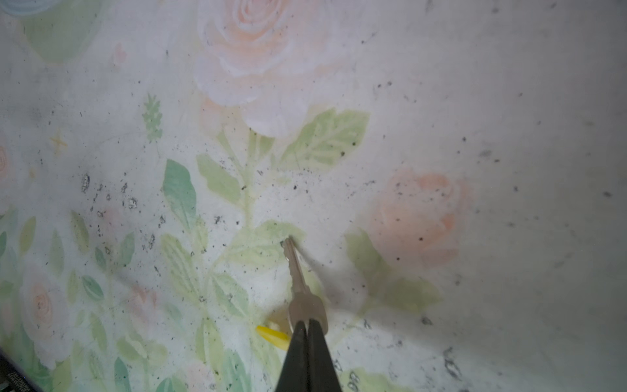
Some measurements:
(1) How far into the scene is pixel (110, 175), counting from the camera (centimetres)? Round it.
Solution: 20 centimetres
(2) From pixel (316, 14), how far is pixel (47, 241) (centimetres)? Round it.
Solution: 34 centimetres
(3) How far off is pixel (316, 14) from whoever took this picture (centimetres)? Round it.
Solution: 12 centimetres
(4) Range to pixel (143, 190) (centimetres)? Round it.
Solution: 18 centimetres
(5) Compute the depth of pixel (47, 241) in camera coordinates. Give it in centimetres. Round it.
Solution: 24 centimetres
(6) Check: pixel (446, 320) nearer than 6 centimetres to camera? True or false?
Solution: False
